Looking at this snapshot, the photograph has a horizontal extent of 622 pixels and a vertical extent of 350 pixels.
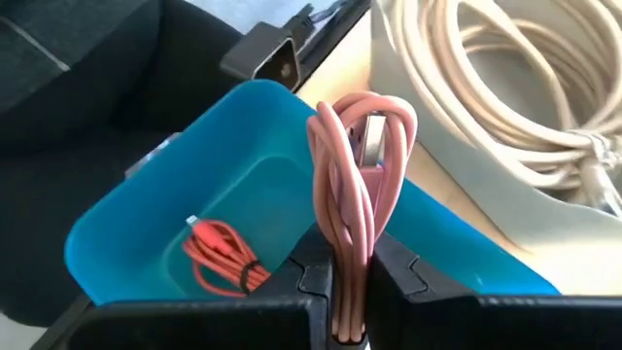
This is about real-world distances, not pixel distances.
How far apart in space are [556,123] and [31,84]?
54.1 cm

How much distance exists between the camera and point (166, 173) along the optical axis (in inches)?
6.07

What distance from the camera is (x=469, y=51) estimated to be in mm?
236

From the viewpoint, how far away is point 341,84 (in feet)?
0.81

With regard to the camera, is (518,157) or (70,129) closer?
(518,157)

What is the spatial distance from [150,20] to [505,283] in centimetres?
55.3

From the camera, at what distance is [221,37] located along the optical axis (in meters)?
0.50

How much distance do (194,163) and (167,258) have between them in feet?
0.22

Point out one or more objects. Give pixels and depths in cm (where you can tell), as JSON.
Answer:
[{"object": "bundled pink USB cable", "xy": [355, 185]}, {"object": "red cable", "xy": [222, 255]}, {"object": "white bin", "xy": [476, 173], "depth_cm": 18.6}]

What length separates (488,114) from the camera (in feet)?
0.53

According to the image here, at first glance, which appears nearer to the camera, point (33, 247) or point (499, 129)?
point (499, 129)

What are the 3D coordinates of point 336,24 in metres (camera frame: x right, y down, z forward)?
(0.017, -0.131, 0.271)

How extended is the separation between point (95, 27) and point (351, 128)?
476 millimetres

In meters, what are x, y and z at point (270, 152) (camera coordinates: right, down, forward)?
(-0.031, -0.016, 0.210)

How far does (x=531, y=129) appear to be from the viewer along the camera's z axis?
0.513 feet

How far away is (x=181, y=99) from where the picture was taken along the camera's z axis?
0.51 m

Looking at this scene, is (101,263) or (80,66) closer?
(101,263)

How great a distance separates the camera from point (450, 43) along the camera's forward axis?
0.552ft
